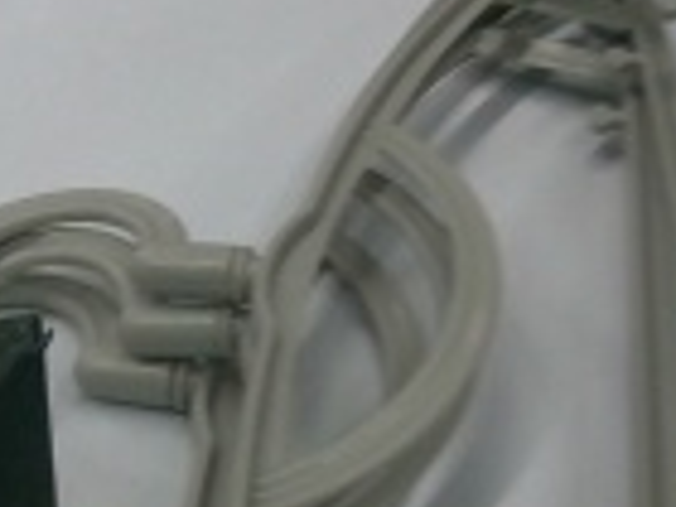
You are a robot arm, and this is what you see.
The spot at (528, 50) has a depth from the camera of 34.3 centimetres.
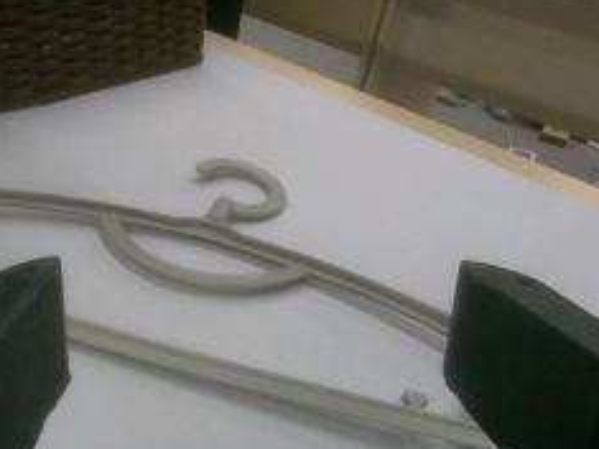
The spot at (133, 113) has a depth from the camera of 43.9 centimetres.
